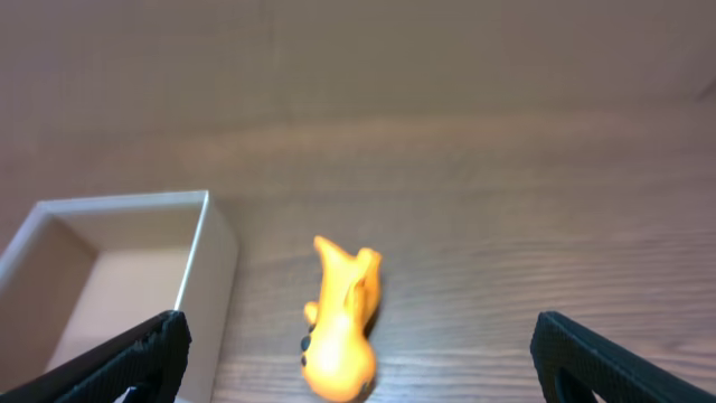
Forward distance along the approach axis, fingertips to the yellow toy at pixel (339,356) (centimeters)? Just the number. 14.9
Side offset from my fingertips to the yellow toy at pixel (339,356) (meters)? left by 0.014
